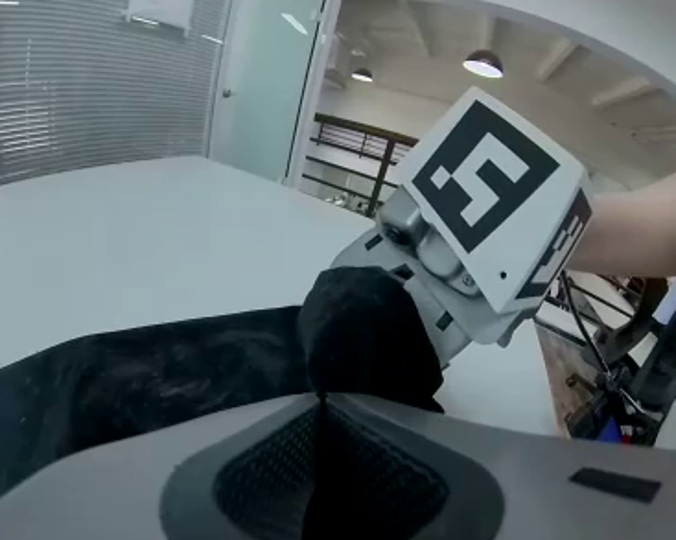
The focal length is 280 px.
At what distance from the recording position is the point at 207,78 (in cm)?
109.5

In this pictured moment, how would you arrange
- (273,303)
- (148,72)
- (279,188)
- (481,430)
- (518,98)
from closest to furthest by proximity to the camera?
(481,430)
(273,303)
(279,188)
(148,72)
(518,98)

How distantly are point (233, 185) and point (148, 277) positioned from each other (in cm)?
39.3

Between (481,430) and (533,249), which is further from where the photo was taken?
(533,249)

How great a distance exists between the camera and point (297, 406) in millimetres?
95

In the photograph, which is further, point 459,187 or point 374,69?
point 374,69

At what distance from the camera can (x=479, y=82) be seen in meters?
3.941

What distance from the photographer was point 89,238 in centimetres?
29.7

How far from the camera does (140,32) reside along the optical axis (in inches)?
27.85

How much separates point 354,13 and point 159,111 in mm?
4669

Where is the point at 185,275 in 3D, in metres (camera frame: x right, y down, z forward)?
(-0.178, 0.007, 0.299)

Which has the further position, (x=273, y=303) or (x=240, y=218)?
(x=240, y=218)

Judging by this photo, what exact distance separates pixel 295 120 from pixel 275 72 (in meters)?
0.398

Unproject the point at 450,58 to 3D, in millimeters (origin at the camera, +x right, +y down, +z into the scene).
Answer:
(1939, -3560, 3840)

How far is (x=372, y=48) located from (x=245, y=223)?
523.0cm

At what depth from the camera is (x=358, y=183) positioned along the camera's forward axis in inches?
102.05

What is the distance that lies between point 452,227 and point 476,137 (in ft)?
0.136

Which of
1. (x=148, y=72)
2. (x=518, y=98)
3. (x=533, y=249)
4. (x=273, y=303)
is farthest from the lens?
(x=518, y=98)

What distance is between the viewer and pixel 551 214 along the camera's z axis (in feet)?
0.295

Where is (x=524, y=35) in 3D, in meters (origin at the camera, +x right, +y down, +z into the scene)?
(2.734, -3.337, 2.861)

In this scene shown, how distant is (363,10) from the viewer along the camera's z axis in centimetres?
360.8

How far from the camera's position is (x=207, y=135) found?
4.192 ft

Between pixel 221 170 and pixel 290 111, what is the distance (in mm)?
1574
